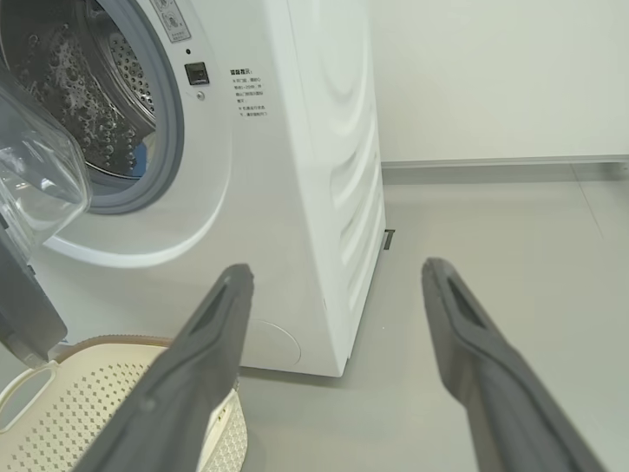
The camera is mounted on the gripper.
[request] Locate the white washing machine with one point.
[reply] <305, 125>
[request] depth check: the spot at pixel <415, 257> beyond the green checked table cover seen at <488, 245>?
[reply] green checked table cover not found
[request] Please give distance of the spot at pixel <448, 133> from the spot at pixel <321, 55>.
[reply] 644 mm
